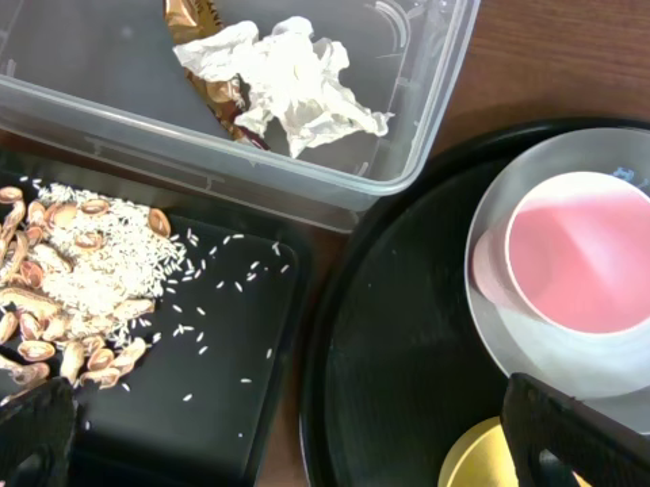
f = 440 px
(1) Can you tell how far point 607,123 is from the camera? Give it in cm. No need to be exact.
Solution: 30cm
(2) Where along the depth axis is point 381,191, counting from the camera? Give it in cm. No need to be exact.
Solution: 20cm
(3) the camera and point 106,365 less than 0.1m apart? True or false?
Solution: false
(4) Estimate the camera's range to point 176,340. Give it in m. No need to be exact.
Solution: 0.28m
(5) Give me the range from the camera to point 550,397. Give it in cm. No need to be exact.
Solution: 8cm
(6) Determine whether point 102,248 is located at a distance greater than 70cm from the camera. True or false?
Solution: false
